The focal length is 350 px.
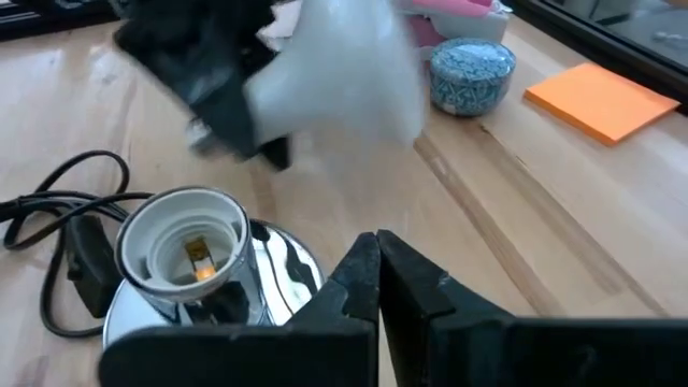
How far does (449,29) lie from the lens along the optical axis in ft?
0.924

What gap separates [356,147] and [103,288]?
0.577 feet

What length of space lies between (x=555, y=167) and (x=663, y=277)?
0.084 metres

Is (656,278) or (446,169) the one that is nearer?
(656,278)

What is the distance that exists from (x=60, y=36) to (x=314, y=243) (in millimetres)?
468

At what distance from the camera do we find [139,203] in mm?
236

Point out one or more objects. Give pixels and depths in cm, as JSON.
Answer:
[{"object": "small blue round tin", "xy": [471, 73], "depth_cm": 25.1}]

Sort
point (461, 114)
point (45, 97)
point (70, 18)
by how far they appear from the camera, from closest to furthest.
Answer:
1. point (461, 114)
2. point (45, 97)
3. point (70, 18)

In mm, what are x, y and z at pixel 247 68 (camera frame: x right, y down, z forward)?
(-45, -58, 161)

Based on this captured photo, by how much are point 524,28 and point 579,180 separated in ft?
0.697

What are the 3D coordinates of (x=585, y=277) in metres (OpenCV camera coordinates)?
(0.124, 0.043, 0.179)

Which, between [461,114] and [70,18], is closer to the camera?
[461,114]

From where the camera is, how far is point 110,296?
0.184 meters

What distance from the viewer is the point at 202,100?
15.4cm

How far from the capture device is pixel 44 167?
0.883 feet

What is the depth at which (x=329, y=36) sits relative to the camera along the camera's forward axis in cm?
14.6

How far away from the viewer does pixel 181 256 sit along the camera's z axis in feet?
0.504

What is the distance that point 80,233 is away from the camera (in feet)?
0.666
